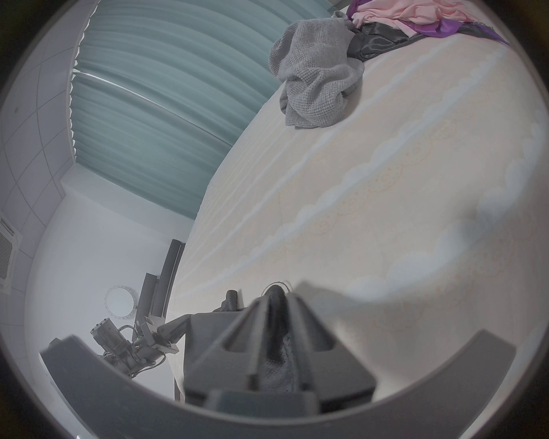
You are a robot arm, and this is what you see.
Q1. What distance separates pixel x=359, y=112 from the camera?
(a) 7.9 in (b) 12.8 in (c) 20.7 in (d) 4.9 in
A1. (d)

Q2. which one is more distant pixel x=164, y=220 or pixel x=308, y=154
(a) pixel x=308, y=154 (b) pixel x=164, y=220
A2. (b)

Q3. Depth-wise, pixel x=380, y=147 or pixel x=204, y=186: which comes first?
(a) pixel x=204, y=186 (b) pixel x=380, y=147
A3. (b)

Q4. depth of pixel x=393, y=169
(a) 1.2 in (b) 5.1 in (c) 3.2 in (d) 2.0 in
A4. (c)

